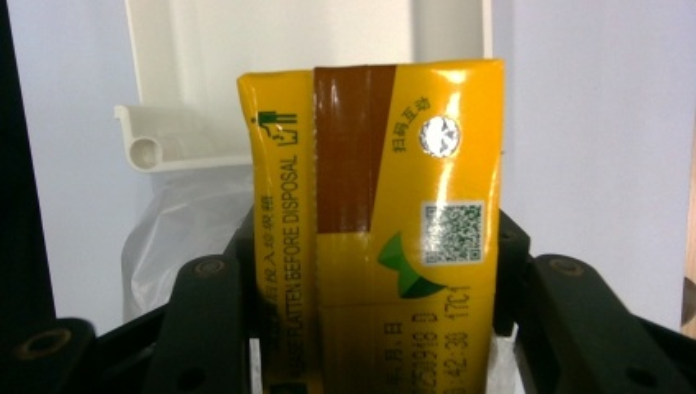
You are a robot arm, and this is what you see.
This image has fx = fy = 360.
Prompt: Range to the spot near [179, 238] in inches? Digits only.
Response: 8.0

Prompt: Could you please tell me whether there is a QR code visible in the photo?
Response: Yes, a QR code is visible.

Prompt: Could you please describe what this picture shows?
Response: A black gripper holds a yellow and brown printed package above a pale surface, with a white tray and some clear plastic behind it.

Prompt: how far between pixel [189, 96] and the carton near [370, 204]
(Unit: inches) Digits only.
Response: 9.3

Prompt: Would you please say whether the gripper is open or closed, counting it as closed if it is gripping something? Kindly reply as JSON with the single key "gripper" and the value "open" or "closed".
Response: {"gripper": "closed"}

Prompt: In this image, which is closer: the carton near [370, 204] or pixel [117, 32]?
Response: carton near [370, 204]

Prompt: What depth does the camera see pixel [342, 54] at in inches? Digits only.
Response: 10.0

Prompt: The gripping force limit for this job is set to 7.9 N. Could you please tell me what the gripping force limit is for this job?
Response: The gripping force limit is 7.9 N.

